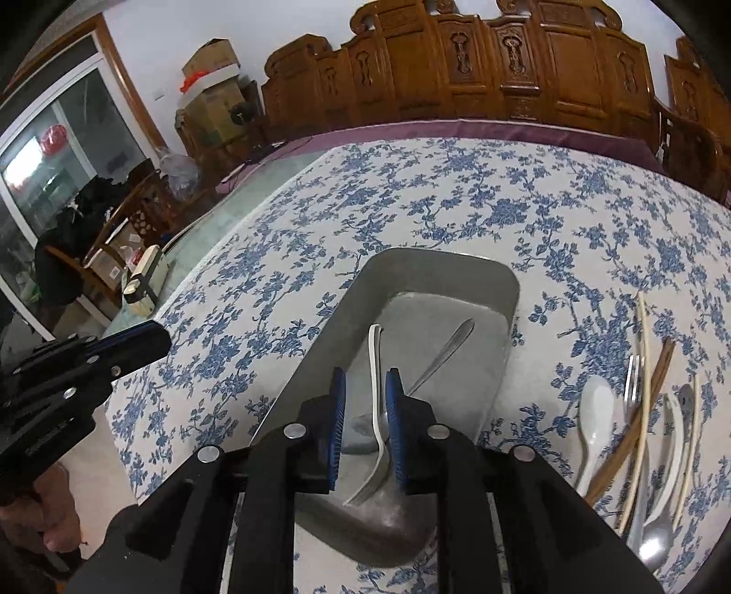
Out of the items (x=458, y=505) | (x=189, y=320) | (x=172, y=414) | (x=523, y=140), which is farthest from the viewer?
(x=523, y=140)

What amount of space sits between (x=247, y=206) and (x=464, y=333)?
0.57 m

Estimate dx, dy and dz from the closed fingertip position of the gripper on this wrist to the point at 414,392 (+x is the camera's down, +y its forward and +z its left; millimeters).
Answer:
(26, 71, -36)

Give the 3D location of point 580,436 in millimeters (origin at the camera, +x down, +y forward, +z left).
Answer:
(88, 135, -148)

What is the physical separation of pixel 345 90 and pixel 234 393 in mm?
1478

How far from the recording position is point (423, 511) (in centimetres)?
14.3

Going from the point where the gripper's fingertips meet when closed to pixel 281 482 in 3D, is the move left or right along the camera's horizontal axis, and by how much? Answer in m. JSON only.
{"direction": "left", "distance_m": 0.022}

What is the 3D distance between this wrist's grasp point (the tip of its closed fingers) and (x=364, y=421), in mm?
77

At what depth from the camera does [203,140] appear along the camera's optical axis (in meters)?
1.38

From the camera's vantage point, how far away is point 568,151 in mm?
357

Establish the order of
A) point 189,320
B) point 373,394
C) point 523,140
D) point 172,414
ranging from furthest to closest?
point 523,140 → point 189,320 → point 172,414 → point 373,394

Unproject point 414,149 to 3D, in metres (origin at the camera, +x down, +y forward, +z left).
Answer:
(-0.323, 0.502, -0.102)

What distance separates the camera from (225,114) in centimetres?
130.8

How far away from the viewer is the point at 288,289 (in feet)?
1.07

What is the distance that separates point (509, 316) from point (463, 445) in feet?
0.53

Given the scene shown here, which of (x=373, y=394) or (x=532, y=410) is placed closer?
(x=532, y=410)

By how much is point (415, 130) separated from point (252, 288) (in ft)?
3.03

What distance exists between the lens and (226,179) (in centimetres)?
128.5

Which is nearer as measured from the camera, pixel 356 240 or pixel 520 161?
pixel 356 240

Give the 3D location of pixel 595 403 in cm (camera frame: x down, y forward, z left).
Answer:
(6.4, 13.4, -15.7)

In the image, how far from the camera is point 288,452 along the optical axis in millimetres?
72

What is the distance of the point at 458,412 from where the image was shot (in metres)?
0.18

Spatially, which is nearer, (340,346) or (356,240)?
(340,346)

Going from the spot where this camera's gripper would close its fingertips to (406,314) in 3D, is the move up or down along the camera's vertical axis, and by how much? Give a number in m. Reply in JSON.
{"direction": "up", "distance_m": 0.031}

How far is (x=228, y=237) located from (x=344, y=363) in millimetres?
411

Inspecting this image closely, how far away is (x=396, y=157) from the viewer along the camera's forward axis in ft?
1.62

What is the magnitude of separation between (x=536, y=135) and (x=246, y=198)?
0.91 metres
